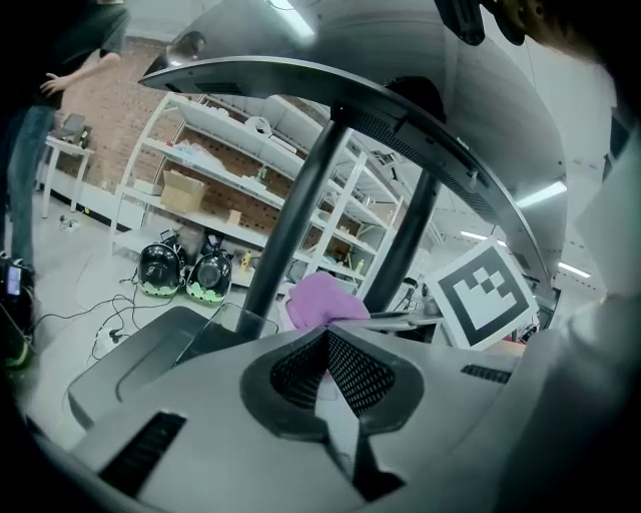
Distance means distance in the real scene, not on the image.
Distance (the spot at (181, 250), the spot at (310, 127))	1.7 m
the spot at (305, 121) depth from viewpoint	1.2 m
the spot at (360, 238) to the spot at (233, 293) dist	2.2 m
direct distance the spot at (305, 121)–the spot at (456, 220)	4.2 m
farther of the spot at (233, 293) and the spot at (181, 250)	the spot at (233, 293)
